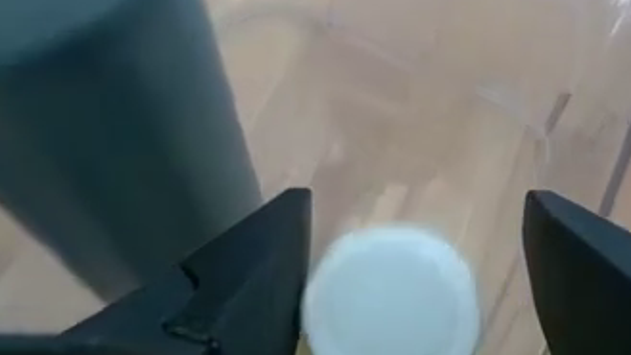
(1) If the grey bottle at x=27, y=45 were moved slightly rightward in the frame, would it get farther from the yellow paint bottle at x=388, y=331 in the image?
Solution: No.
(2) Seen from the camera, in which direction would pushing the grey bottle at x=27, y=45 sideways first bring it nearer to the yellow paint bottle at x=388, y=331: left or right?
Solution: Right.
